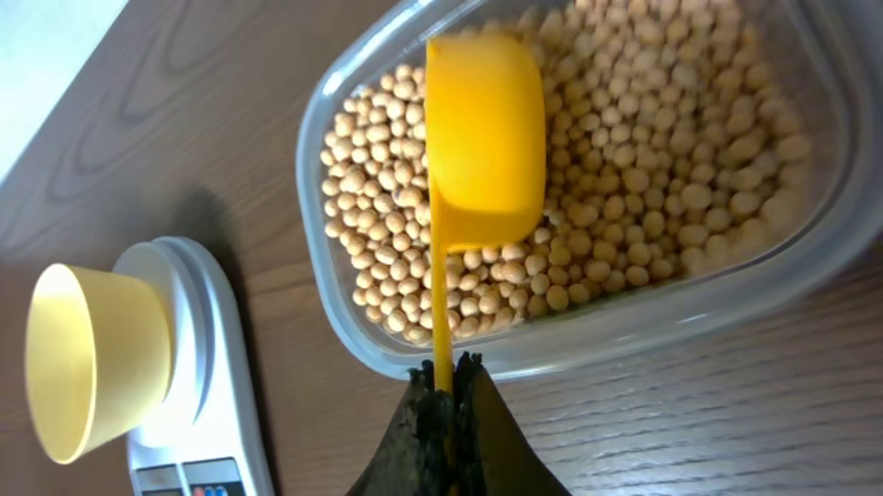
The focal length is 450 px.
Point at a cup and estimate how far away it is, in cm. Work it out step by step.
Position in the image: (100, 328)
Edge pixels: (98, 272), (98, 445)
Size in pixels = 445 - 272 = 173 px
Physical size ≈ 9.9 cm
Depth = focal length * physical size / size in pixels = 450 * 9.9 / 173 = 25.8 cm
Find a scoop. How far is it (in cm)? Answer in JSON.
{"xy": [486, 115], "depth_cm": 11.1}
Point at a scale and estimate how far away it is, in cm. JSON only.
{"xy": [197, 456], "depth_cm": 29.3}
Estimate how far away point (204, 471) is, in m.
0.291
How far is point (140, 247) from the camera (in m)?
0.312
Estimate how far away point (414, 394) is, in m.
0.087
